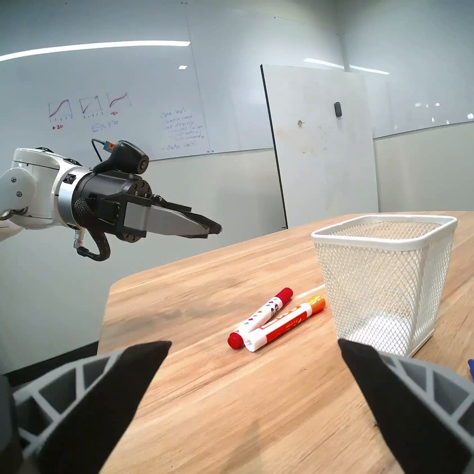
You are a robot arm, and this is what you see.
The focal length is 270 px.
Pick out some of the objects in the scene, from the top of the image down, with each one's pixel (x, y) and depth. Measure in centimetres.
- whiteboard: [230, 45]; 199.1 cm
- whiteboard: [324, 147]; 234.6 cm
- white mesh basket: [384, 275]; 18.9 cm
- red and white marker: [266, 313]; 32.8 cm
- orange marker: [256, 339]; 27.3 cm

